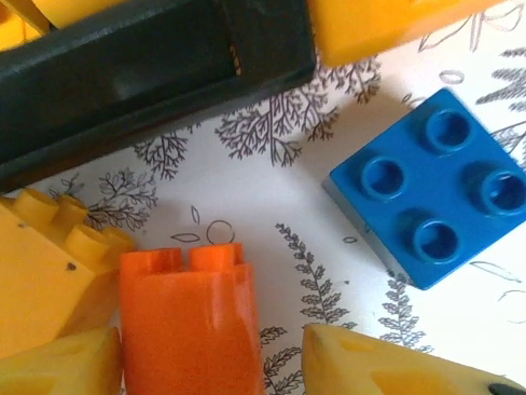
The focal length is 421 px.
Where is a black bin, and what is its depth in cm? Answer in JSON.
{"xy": [71, 82], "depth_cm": 8.3}
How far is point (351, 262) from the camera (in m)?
0.107
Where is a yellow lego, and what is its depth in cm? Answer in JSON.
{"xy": [7, 276], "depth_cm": 9.0}
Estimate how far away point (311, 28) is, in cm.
7.8
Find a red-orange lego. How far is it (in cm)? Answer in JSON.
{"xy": [190, 341], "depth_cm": 8.0}
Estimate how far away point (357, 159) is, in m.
0.091
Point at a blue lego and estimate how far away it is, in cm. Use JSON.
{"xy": [437, 185], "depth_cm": 8.6}
